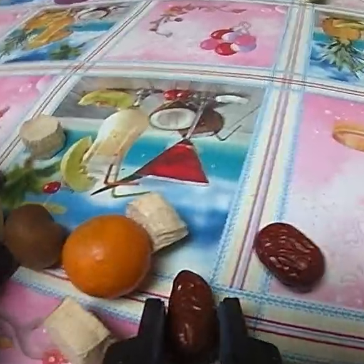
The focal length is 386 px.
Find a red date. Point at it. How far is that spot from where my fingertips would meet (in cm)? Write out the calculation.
Where the fingertips would meet: at (191, 322), depth: about 12.9 cm
Red date: at (191, 319), depth: about 11.4 cm
Ahead = object depth - fingertip depth = 11.4 - 12.9 = -1.5 cm
Right of the fingertips: about 0.0 cm
Down from the fingertips: about -0.5 cm
Total distance = sqrt(ahead^2 + right^2 + down^2) = sqrt((-1.5)^2 + 0.0^2 + (-0.5)^2) = 1.6 cm
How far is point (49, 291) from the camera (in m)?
0.144
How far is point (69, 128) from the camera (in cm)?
21.0
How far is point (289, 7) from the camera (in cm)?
29.8
